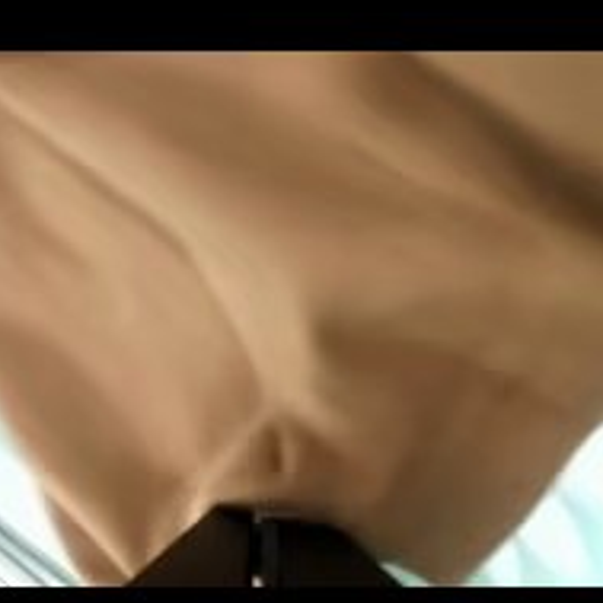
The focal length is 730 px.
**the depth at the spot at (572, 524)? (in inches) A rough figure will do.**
It's about 7 in away.

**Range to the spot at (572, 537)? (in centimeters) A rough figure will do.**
Roughly 17 cm from the viewpoint.

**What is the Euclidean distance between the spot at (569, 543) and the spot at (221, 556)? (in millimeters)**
It's about 83 mm.

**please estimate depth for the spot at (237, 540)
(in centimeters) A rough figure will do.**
Roughly 15 cm.

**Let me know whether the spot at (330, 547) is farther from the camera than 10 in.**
No

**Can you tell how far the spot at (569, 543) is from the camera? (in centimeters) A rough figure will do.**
I'd say 17 cm.

